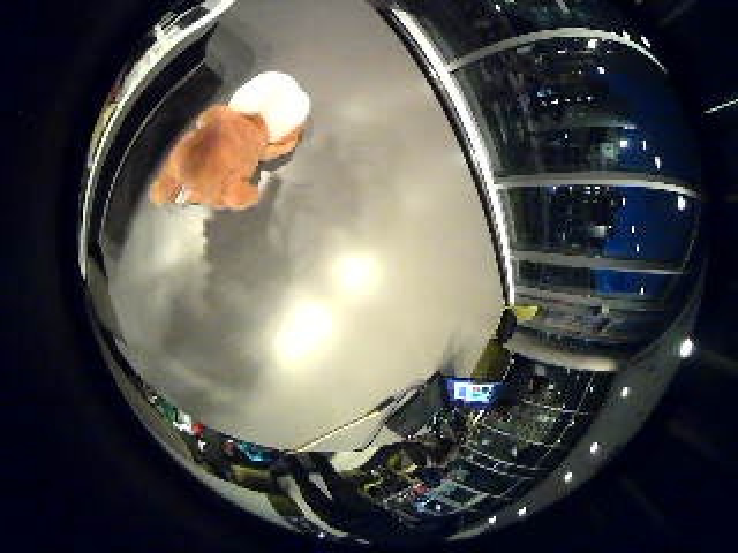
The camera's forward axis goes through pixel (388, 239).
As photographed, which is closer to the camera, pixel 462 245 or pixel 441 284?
pixel 441 284

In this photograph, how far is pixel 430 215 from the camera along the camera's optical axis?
0.40 m

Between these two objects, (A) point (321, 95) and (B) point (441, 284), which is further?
(B) point (441, 284)

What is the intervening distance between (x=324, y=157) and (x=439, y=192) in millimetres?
280

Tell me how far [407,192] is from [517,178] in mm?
1763

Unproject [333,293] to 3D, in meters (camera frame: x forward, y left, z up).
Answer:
(0.259, 0.091, -0.100)

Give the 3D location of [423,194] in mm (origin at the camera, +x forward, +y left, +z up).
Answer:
(376, -73, 81)

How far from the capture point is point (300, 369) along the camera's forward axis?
21.7 cm

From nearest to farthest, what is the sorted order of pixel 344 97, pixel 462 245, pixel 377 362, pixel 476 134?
pixel 344 97 < pixel 377 362 < pixel 462 245 < pixel 476 134

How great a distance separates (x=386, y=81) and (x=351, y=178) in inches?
9.38

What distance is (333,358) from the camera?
25.6 centimetres

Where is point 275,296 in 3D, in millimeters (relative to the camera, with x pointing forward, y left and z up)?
(202, 159, -90)

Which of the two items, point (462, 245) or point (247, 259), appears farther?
point (462, 245)

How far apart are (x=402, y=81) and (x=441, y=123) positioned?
0.15m

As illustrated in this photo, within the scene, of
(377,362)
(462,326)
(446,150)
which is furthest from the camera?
(462,326)

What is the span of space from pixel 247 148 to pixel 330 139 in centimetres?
14.2

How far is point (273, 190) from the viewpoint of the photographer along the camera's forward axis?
196 millimetres

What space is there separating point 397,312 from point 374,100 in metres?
0.43

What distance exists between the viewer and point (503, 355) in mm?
919

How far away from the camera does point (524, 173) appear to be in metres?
1.45

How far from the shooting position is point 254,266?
0.607 feet

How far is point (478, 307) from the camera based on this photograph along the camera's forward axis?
64.9 centimetres

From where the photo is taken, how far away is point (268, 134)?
144mm
